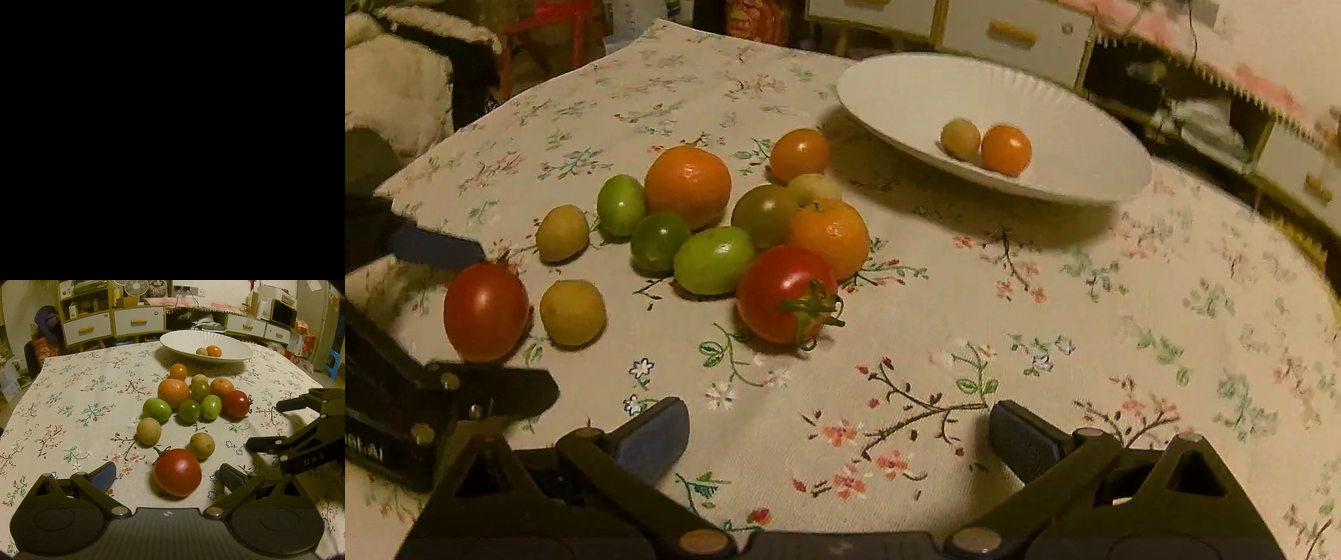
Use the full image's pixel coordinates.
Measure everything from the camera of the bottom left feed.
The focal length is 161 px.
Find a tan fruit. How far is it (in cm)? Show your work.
Location: (202, 445)
Opposite edges: (192, 435), (211, 454)
Span in pixels = √((211 - 192)² + (454 - 435)²) = 27 px
Physical span ≈ 2.6 cm
Distance = focal length × physical span / span in pixels = 161 × 2.6 / 27 = 15.5 cm
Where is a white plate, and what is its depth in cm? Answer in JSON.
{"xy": [237, 354], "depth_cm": 31.4}
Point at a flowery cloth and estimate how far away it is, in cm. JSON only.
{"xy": [75, 409], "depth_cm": 20.7}
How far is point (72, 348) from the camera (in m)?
1.001
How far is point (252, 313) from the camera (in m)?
1.064
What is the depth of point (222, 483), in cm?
13.0
